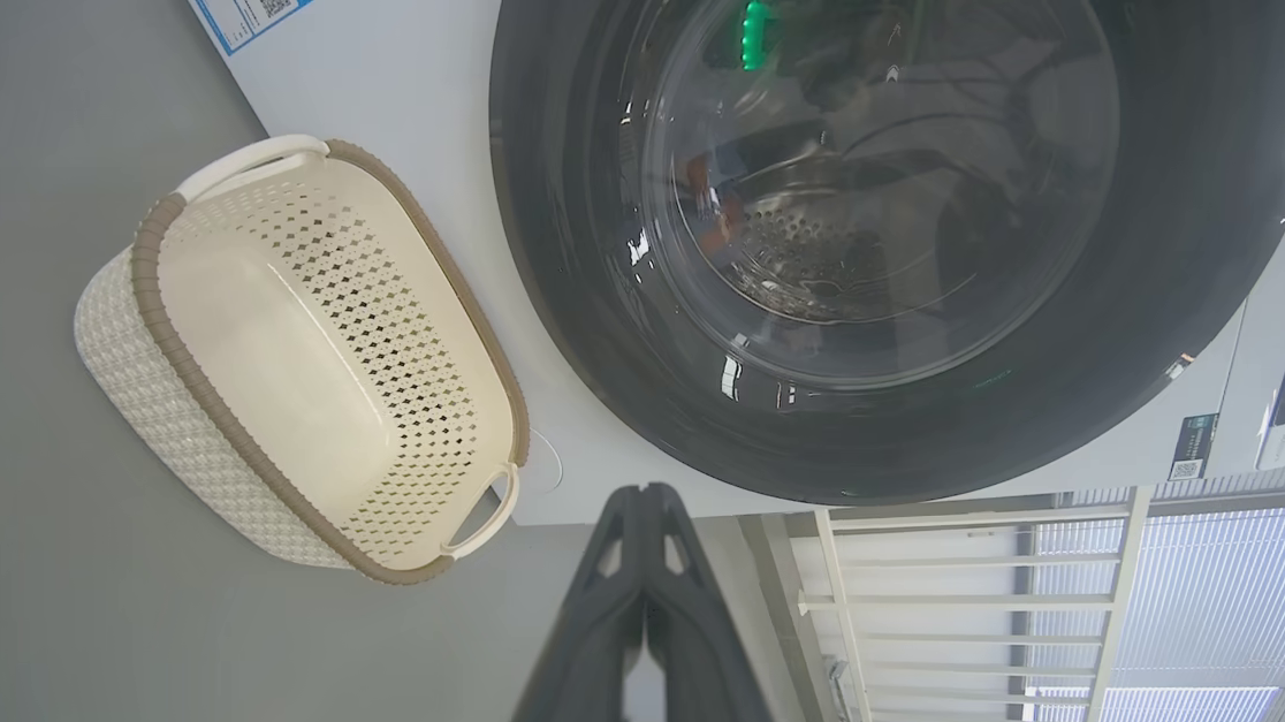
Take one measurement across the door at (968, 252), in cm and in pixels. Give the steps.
True size ≈ 43.9 cm
Edge pixels: (511, 252), (1271, 252)
Apparent size = 1271 − 511 = 760 px
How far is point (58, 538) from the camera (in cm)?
30.0
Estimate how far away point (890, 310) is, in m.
0.397
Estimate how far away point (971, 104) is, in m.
0.321
